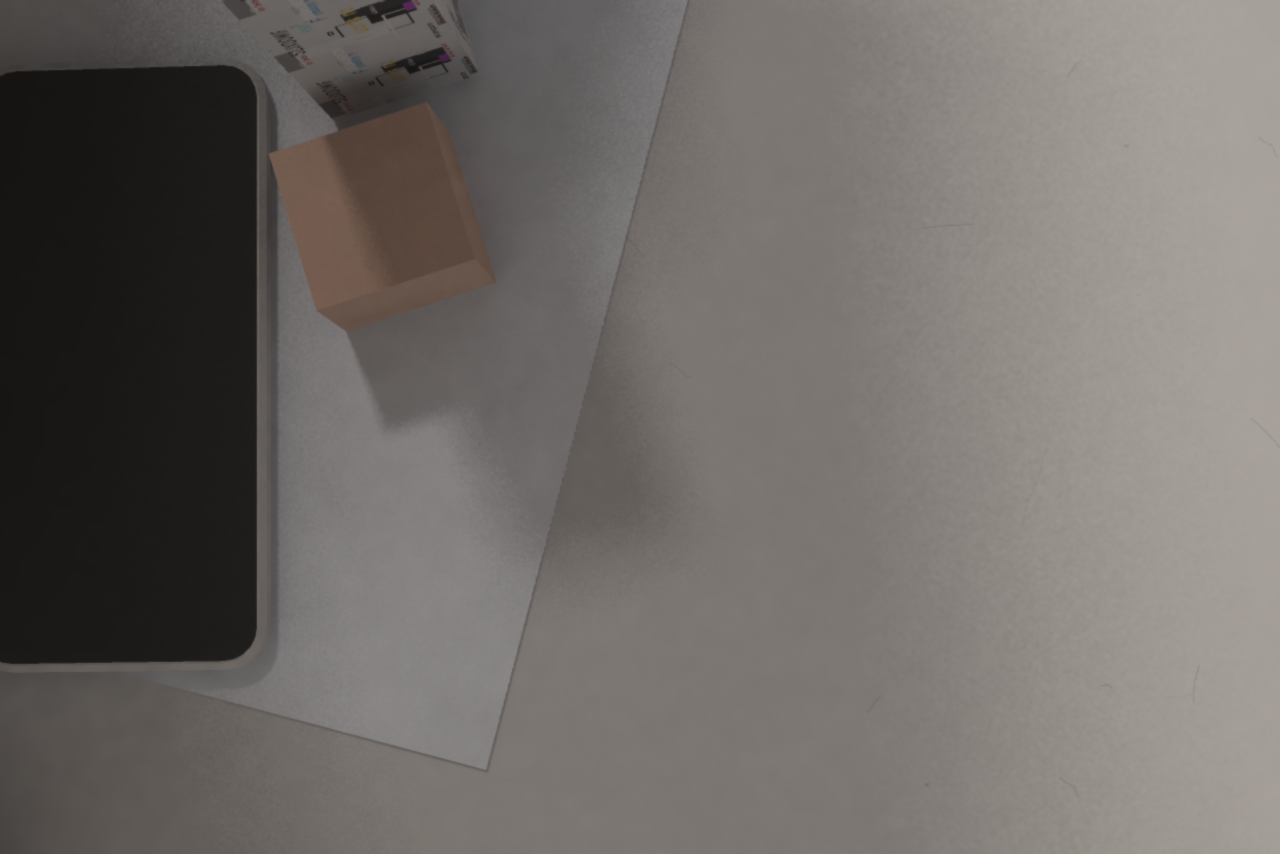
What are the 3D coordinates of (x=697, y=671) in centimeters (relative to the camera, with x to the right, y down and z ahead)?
(1.4, 5.8, 71.8)

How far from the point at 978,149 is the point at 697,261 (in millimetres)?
72

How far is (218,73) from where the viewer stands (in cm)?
73.1

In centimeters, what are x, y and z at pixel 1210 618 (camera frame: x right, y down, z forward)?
(13.3, 4.5, 70.9)

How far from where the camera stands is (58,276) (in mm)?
729

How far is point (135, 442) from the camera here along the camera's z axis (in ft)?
2.376

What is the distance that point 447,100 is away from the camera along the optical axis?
2.409 feet

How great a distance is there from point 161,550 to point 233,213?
0.082 m

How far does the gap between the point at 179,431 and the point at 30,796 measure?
9.5 centimetres

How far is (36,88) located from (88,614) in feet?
0.420

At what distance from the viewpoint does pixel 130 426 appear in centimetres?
72.5

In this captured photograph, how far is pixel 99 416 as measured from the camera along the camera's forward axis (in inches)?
28.56

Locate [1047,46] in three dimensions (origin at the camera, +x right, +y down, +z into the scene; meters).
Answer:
(0.097, -0.091, 0.725)

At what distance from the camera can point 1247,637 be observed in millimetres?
708

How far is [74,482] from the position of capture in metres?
0.724

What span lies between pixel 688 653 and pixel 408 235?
0.119 meters

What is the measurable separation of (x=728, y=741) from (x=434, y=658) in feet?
0.238

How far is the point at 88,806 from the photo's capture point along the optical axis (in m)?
0.726
